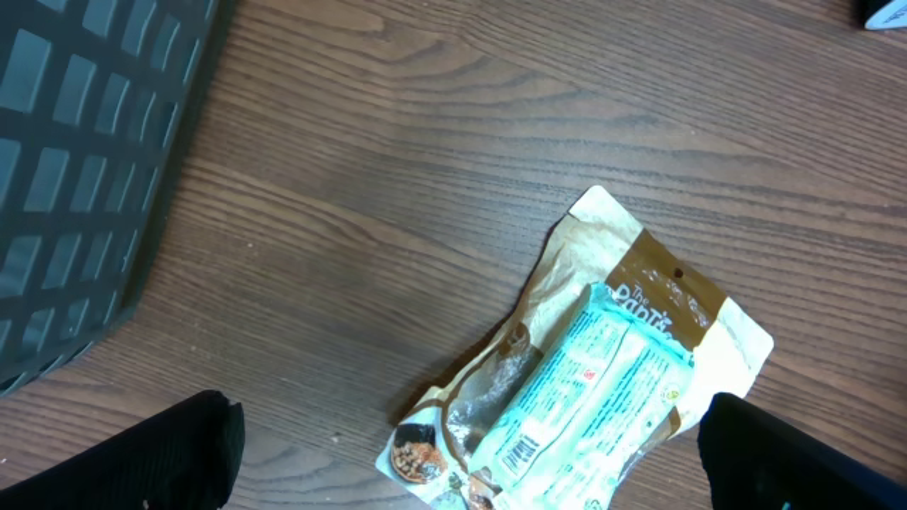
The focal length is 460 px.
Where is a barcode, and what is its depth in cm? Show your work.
Pixel: (520, 454)
Edge pixels: (509, 469), (532, 440)
Apparent size = sqrt((532 - 509)^2 + (469 - 440)^2) = 37 px
Actual size: about 2.2 cm
Depth = focal length * actual size / apparent size = 460 * 2.2 / 37 = 27.4 cm
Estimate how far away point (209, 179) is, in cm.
29.4
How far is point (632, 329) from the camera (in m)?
0.255
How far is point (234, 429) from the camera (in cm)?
9.7
